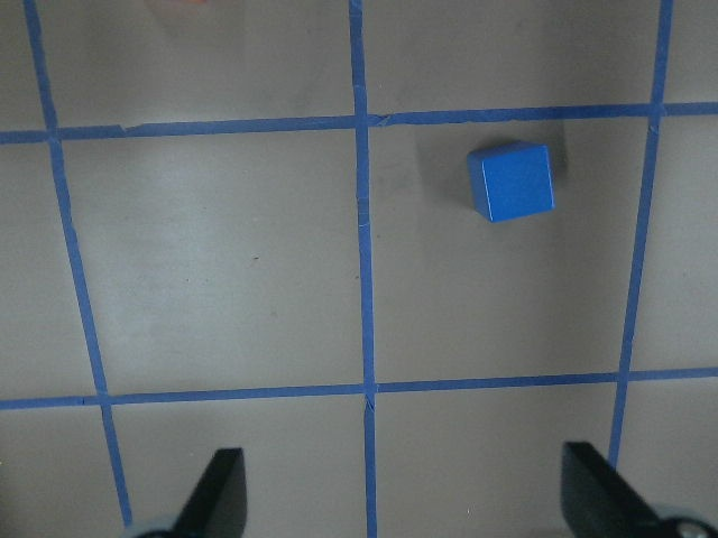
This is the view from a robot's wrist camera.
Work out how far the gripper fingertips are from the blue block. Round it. 27 cm.
